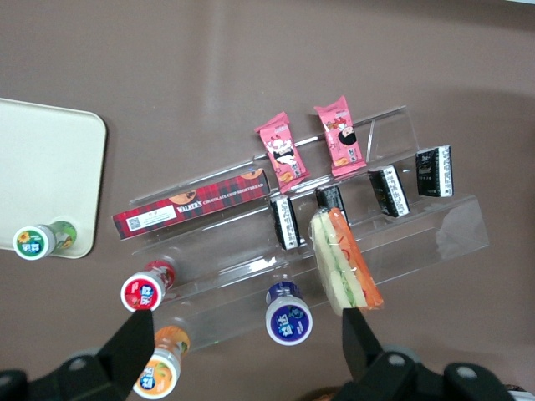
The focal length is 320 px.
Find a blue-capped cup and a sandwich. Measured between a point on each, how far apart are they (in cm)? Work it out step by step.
Blue-capped cup: pixel (288, 317), depth ~ 37.6 cm
Sandwich: pixel (344, 261), depth ~ 39.6 cm
Offset across the image ~ 9.3 cm
Depth offset = 39.6 - 37.6 = 2.0 cm
Total distance = sqrt(offset across the image**2 + depth offset**2) = sqrt(9.3**2 + 2.0**2) = 9.5 cm
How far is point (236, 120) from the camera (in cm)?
58.7
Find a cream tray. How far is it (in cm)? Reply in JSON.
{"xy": [42, 159], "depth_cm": 57.5}
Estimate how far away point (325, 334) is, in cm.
61.9
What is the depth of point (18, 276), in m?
0.59
